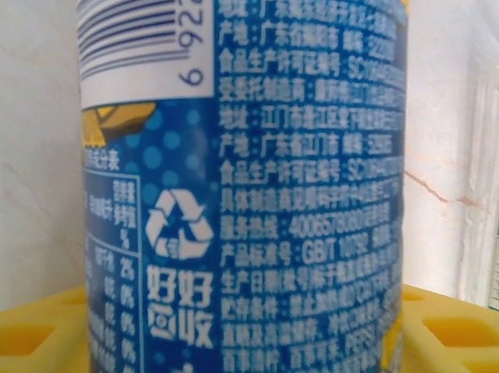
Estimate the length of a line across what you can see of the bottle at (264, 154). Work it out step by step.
Actual size ≈ 5.1 cm
Opposite edges: (83, 154), (402, 154)
Size in pixels = 402 − 83 = 319 px
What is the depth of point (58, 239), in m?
0.091
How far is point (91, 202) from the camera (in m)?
0.060
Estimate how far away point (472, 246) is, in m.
0.124
